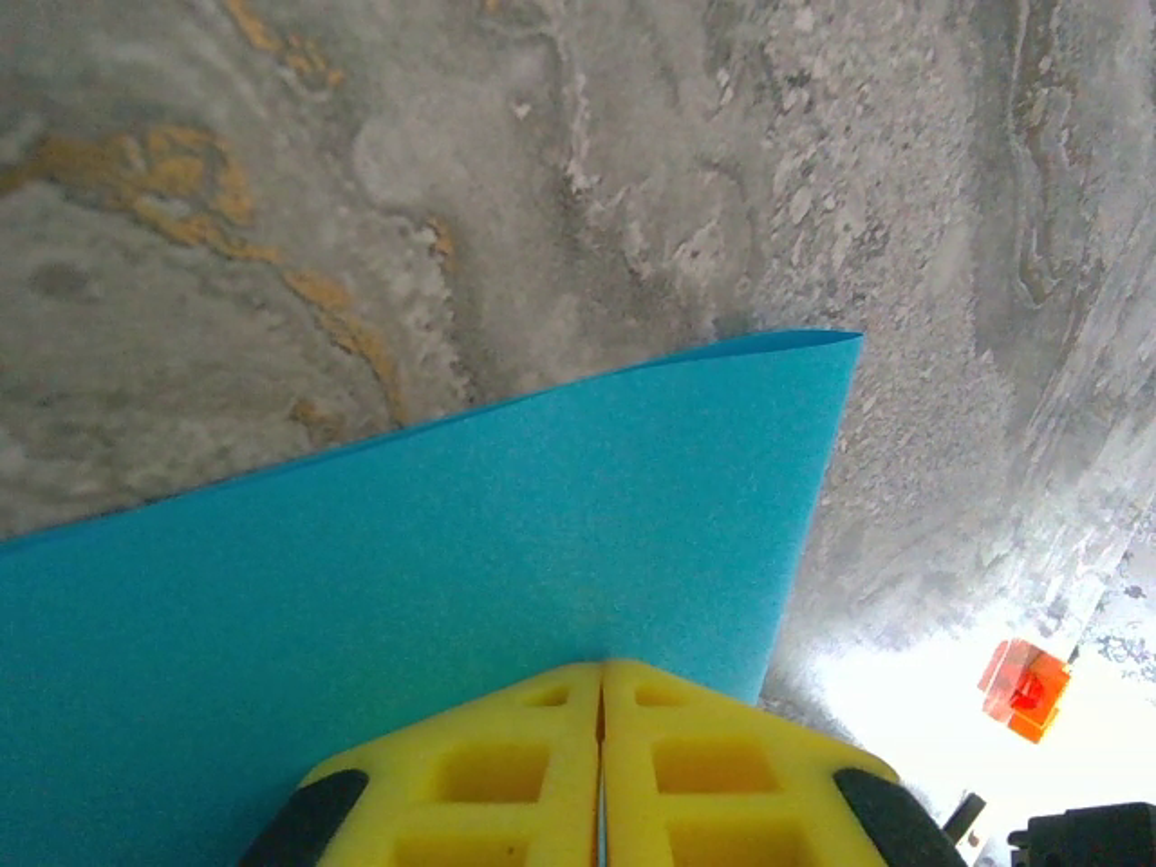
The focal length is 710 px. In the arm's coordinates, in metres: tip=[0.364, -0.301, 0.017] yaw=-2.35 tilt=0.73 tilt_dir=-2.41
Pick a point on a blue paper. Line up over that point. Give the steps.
Blue paper: pixel (210, 640)
Spot straight below the gripper: (591, 696)
Offset right in the picture ≈ -0.039 m
Offset up in the picture ≈ 0.036 m
Picture right, in the arm's axes = (cos(yaw), sin(yaw)) = (cos(-2.35), sin(-2.35)) = (-0.703, -0.711)
Picture up, in the arm's axes = (-sin(yaw), cos(yaw)) = (0.711, -0.703)
Move = offset right * picture right + offset up * picture up = -0.039 * (-0.703, -0.711) + 0.036 * (0.711, -0.703) = (0.053, 0.002) m
Target = tip + move = (0.364, -0.301) + (0.053, 0.002) = (0.417, -0.299) m
Length of the move = sqrt(0.053^2 + 0.002^2) = 0.053 m
Lined up to begin with (within 0.02 m)? 0.053 >= 0.02, so no
